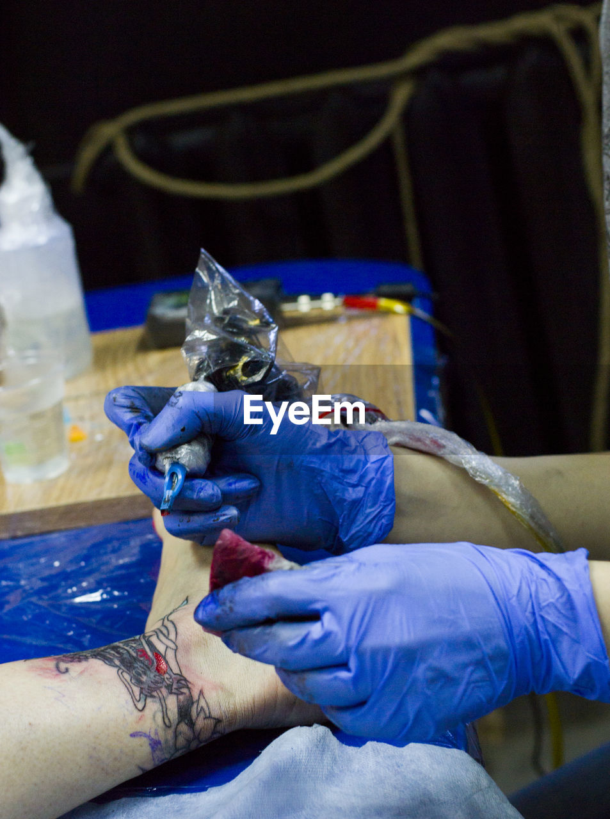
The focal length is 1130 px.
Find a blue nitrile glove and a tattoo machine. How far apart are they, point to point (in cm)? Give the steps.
Blue nitrile glove: at (281, 466), depth ≈ 57.9 cm
Tattoo machine: at (226, 363), depth ≈ 58.6 cm
Offset across the image ≈ 6.1 cm
Depth offset = 58.6 − 57.9 = 0.7 cm
Total distance = √(offset across the image² + depth offset²) = √(6.1² + 0.7²) = 6.1 cm
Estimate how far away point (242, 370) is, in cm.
58.6
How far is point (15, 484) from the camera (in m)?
0.725
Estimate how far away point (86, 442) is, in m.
0.766
